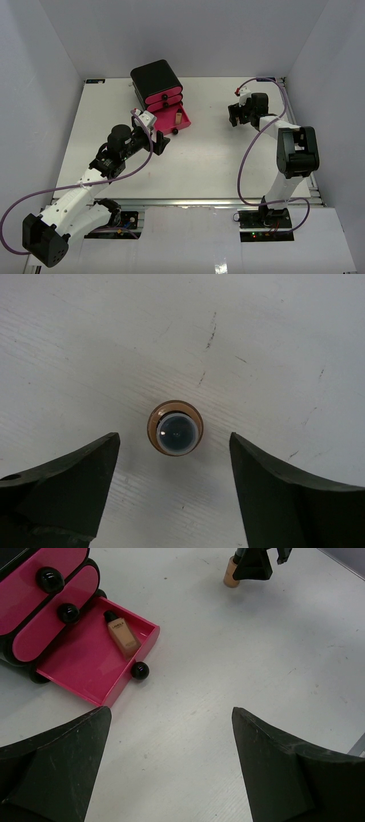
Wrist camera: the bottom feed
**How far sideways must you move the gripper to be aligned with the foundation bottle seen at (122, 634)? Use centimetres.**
Maybe 8.9cm to the left.

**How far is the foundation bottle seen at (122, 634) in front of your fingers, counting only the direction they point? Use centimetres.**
Roughly 22.3cm ahead of the tips.

